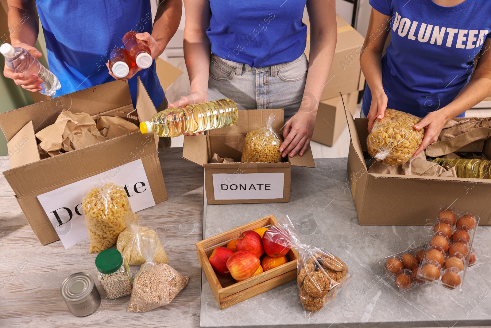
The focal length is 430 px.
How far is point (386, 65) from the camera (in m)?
1.602
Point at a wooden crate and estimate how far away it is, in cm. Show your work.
Pixel: (252, 283)
Edges: (202, 267), (296, 270)
Span in the image = √((296 − 202)² + (270 − 267)²) = 94 px
Physical span ≈ 24.6 cm
Distance from the camera = focal length × physical span / span in the image = 430 × 24.6 / 94 = 112.5 cm
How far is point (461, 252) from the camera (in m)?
1.106
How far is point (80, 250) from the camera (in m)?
1.260
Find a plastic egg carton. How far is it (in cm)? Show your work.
Pixel: (449, 249)
Edges: (439, 284), (458, 211)
Span in the image = √((458 − 439)² + (284 − 211)²) = 75 px
Physical span ≈ 19.7 cm
Distance from the camera = focal length × physical span / span in the image = 430 × 19.7 / 75 = 112.9 cm
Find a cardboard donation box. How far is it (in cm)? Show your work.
Pixel: (239, 172)
Edges: (183, 147), (314, 166)
Span in the image = √((314 − 183)² + (166 − 147)²) = 132 px
Physical span ≈ 42.0 cm
Distance from the camera = focal length × physical span / span in the image = 430 × 42.0 / 132 = 136.8 cm
